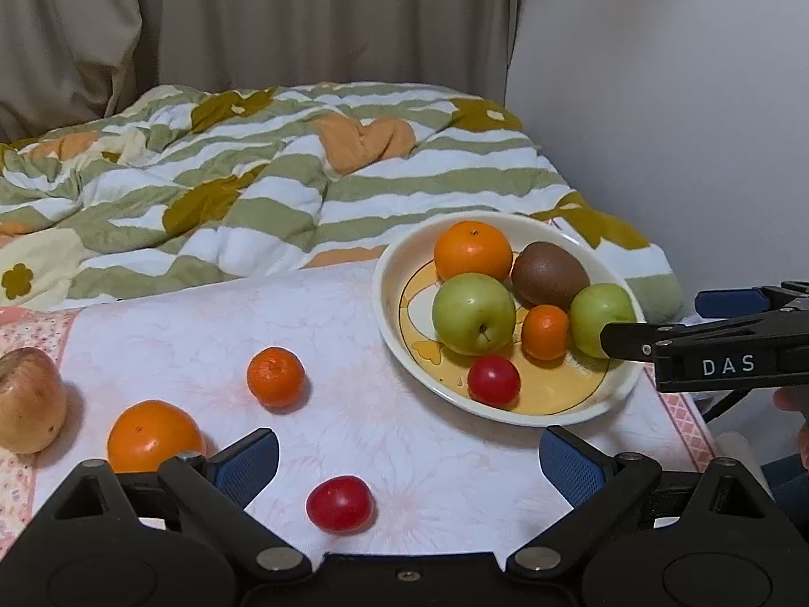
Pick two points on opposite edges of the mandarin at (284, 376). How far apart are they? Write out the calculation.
Actual size ≈ 3.6 cm
Edge pixels: (251, 393), (303, 367)
Size in pixels = √((303 − 251)² + (393 − 367)²) = 58 px
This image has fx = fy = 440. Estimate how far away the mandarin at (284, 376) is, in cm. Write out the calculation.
Depth = focal length × actual size / size in pixels = 440 × 3.6 / 58 = 27.3 cm
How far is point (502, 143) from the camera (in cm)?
89.5
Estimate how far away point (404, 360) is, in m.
0.257
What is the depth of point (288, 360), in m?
0.258
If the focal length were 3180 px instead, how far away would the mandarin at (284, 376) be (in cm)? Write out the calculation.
Depth = focal length × actual size / size in pixels = 3180 × 3.6 / 58 = 197.4 cm
